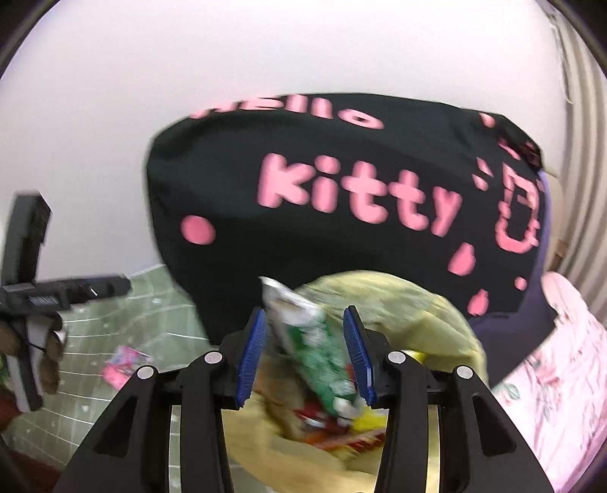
Query: Distance of the point at (x=493, y=203) from the lens? Roughly is fine. Tell me briefly.
Result: Estimated at 13 inches.
Query: Distance of the bag @ (x=417, y=322) from the lens? Roughly is fine. Tell me briefly.
Result: Estimated at 9 inches.
Query: Distance of the point at (x=302, y=120) from the lens? Roughly is fine. Tell me briefly.
Result: Estimated at 10 inches.
Query: Distance of the point at (x=430, y=298) from the lens? Roughly is fine. Tell me briefly.
Result: Estimated at 9 inches.
Query: Distance of the pink wrapper @ (x=121, y=364) from the lens? Roughly is fine. Tell me briefly.
Result: Estimated at 11 inches.
Query: Distance of the black cushion @ (x=342, y=171) from the lens? Roughly is fine. Tell me briefly.
Result: Estimated at 10 inches.
